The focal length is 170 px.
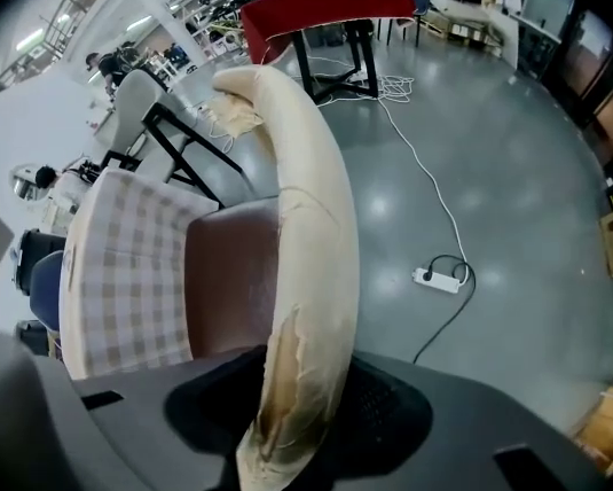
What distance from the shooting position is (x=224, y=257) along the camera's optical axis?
38.7 centimetres

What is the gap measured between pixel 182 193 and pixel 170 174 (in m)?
0.172

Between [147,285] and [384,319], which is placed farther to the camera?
[384,319]

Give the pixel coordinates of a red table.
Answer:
(327, 7)

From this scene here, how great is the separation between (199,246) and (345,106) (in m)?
1.216

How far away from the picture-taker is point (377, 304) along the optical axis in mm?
653

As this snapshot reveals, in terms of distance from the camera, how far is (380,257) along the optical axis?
27.56 inches

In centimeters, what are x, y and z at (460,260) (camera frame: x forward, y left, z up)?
(61.5, -66.7, -5.0)

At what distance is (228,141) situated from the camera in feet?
3.772

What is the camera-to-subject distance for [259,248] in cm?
36.9

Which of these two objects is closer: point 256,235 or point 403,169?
point 256,235

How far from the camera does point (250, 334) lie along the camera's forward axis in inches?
12.70

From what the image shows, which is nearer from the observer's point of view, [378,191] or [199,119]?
[378,191]

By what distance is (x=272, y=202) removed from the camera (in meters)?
0.398

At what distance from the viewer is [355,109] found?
37.92 inches

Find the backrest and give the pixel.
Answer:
[309, 254]

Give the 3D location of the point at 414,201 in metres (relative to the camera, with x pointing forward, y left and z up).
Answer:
(0.731, -0.496, 0.212)

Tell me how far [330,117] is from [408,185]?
0.655 m

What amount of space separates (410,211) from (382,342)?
22.81 inches
